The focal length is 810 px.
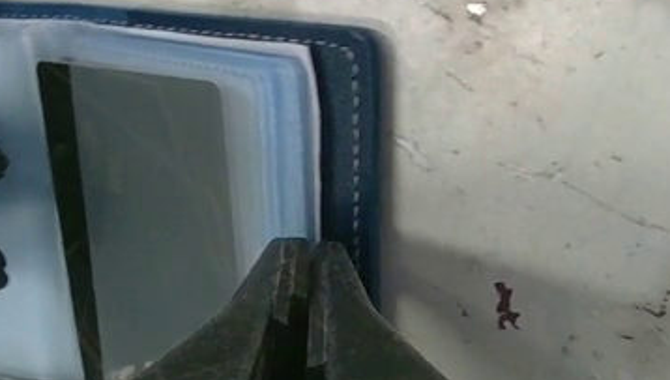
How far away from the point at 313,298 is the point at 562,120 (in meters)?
0.050

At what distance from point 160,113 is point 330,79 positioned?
0.130ft

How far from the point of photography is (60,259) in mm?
195

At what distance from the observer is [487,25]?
131mm

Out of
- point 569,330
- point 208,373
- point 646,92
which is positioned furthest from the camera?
point 569,330

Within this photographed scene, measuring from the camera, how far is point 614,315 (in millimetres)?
136

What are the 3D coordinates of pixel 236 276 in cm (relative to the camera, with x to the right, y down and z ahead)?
(-2.0, 1.8, 17.0)

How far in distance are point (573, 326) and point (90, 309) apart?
11.6 cm

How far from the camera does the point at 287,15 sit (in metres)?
0.152

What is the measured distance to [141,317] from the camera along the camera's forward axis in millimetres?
191

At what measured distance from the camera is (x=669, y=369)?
134 mm

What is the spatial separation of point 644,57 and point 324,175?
2.37 inches

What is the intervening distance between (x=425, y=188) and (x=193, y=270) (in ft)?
0.189

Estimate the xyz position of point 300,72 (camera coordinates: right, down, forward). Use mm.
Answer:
(-6, -21, 144)

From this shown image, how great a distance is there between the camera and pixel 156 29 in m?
0.166

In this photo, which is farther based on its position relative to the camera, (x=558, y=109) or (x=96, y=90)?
(x=96, y=90)

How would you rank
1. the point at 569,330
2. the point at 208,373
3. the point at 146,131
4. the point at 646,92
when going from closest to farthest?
the point at 208,373 < the point at 646,92 < the point at 569,330 < the point at 146,131

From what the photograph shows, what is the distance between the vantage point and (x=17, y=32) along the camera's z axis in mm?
171

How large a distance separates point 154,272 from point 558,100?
0.323ft

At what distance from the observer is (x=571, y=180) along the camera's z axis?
133 millimetres

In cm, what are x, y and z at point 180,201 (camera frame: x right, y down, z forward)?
(-3.2, 0.2, 17.0)

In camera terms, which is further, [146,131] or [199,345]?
[146,131]

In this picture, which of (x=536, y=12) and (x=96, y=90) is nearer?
(x=536, y=12)
